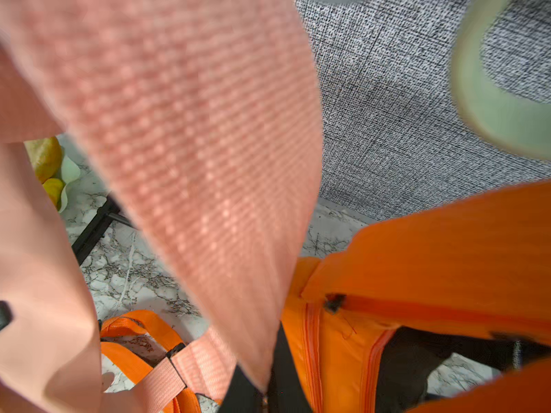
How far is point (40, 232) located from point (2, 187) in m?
0.032

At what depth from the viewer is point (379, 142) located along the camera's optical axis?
450mm

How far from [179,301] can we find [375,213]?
1.606ft

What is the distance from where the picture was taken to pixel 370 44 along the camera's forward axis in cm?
33.2

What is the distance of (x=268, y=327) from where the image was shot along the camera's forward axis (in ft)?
0.249

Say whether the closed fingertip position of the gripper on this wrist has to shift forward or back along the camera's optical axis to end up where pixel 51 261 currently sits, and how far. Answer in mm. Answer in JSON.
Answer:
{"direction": "forward", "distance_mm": 56}

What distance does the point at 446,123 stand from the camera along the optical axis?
0.383 m

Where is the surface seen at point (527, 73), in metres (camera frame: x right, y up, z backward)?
(0.321, 0.159, -0.302)

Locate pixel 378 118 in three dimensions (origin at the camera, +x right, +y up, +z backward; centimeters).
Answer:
(18.2, 14.7, -41.4)

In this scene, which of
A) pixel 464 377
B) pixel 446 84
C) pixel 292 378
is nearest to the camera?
pixel 292 378

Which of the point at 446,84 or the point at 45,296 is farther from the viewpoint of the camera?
the point at 446,84

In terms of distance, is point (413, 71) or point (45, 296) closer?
point (45, 296)

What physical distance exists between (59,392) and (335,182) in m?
0.535

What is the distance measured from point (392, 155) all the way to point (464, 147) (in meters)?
0.110

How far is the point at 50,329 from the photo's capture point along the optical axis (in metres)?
0.158

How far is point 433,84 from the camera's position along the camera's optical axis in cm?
34.6

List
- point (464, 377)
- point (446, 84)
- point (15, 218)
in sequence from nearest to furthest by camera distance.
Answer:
point (15, 218) → point (446, 84) → point (464, 377)

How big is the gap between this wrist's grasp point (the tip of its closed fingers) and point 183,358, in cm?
22.1

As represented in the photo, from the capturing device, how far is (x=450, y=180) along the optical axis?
1.524ft

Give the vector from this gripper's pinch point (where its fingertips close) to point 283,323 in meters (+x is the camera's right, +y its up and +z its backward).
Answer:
(0.010, -0.059, -0.135)

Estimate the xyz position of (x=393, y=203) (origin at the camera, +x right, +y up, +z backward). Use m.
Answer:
(0.276, 0.008, -0.555)

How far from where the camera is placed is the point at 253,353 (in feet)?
0.221

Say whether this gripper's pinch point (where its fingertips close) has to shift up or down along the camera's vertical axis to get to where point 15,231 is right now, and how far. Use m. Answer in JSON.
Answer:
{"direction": "up", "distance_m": 0.034}

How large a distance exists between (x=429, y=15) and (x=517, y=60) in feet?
0.402

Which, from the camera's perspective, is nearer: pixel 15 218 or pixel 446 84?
pixel 15 218

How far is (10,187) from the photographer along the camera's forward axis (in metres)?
0.134

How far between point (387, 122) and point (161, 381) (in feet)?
1.603
